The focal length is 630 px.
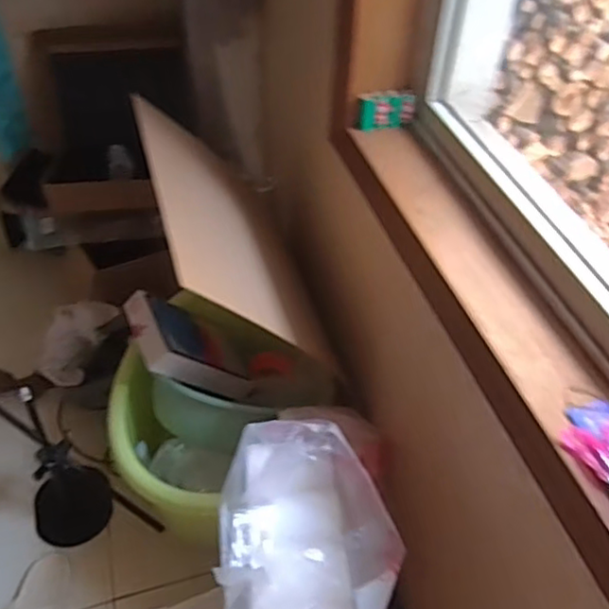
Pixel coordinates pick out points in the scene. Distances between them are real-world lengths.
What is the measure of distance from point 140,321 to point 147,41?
3.020 ft

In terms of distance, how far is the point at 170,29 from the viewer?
70.47 inches

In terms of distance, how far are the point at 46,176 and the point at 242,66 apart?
2.127 ft

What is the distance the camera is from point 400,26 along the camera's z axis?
1.014m

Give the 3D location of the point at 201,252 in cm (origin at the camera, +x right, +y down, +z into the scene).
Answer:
(-15.9, -8.1, 99.7)

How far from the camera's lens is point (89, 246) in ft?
5.759

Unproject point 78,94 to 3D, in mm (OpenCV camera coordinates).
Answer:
(-641, -600, 1837)

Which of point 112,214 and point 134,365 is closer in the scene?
point 134,365

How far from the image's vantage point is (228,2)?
156.8 centimetres

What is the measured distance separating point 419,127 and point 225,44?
784 mm

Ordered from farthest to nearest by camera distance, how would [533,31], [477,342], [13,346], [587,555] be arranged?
[13,346]
[533,31]
[477,342]
[587,555]

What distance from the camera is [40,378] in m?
1.712

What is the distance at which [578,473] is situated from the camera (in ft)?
1.993

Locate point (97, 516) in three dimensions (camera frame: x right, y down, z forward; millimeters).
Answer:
(-465, 481, 1471)

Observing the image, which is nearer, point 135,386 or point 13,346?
point 135,386

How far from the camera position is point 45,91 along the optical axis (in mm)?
1846

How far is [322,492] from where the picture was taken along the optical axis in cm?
93.3

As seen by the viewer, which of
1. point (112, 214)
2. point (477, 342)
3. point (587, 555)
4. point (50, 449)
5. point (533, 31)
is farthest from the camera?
point (112, 214)

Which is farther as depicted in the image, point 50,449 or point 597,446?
point 50,449

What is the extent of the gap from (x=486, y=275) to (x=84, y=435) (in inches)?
50.16

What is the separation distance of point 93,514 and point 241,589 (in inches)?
31.82

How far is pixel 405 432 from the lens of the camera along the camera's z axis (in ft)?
3.586

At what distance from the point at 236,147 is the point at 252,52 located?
266mm
